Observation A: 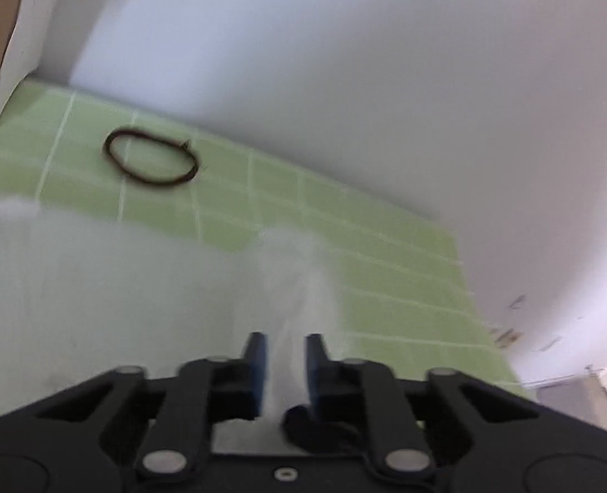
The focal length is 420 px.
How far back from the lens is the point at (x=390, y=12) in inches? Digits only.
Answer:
10.5
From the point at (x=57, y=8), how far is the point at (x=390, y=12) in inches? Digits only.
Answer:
9.3
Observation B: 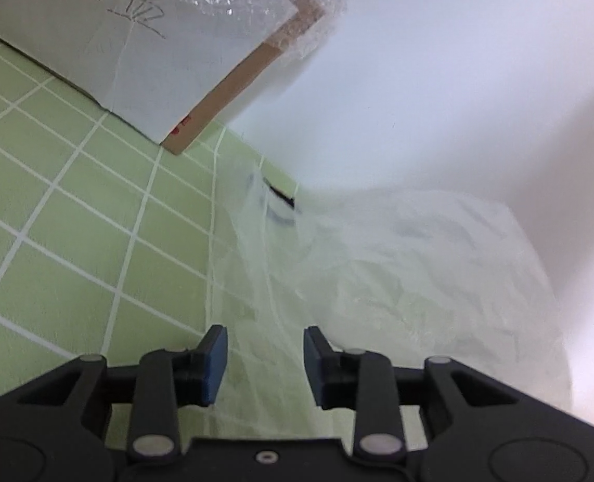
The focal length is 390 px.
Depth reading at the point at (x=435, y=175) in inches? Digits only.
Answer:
17.2
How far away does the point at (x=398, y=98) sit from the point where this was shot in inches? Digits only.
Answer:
14.3
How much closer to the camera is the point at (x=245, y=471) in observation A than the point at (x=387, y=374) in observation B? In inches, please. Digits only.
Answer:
1.1
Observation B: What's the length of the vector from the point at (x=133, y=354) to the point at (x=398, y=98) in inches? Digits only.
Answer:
13.3
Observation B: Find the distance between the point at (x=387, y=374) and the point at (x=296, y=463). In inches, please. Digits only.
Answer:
1.5
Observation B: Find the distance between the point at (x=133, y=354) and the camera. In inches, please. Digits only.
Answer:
5.4
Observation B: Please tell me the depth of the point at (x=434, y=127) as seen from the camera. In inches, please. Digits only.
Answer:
15.4
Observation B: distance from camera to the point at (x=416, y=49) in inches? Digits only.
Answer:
13.0
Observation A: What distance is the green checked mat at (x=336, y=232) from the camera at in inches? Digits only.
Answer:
12.5
